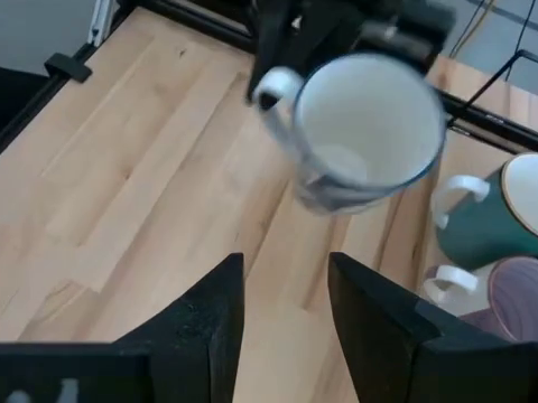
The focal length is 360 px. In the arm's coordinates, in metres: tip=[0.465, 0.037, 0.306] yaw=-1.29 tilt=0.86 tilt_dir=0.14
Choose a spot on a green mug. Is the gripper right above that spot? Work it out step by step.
Green mug: at (523, 213)
Going straight down, the gripper lands at: (220, 356)
Error right in the picture ≈ 0.252 m
Error up in the picture ≈ 0.105 m
Picture right, in the arm's axes = (cos(yaw), sin(yaw)) = (cos(-1.29), sin(-1.29)) = (0.277, -0.961)
Picture up, in the arm's axes = (-sin(yaw), cos(yaw)) = (0.961, 0.277)
Move = error right * picture right + error up * picture up = 0.252 * (0.277, -0.961) + 0.105 * (0.961, 0.277) = (0.171, -0.213) m
Target = tip + move = (0.465, 0.037) + (0.171, -0.213) = (0.636, -0.176) m
Length of the move = sqrt(0.171^2 + (-0.213)^2) = 0.273 m
Lined up (within 0.02 m)? 0.273 >= 0.02, so no
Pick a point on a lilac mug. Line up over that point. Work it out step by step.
Lilac mug: at (513, 297)
Going straight down, the gripper lands at: (220, 356)
Error right in the picture ≈ 0.233 m
Error up in the picture ≈ 0.035 m
Picture right, in the arm's axes = (cos(yaw), sin(yaw)) = (cos(-1.29), sin(-1.29)) = (0.277, -0.961)
Picture up, in the arm's axes = (-sin(yaw), cos(yaw)) = (0.961, 0.277)
Move = error right * picture right + error up * picture up = 0.233 * (0.277, -0.961) + 0.035 * (0.961, 0.277) = (0.098, -0.214) m
Target = tip + move = (0.465, 0.037) + (0.098, -0.214) = (0.563, -0.177) m
Length of the move = sqrt(0.098^2 + (-0.214)^2) = 0.235 m
Already lined up (within 0.02 m)? 0.235 >= 0.02, so no
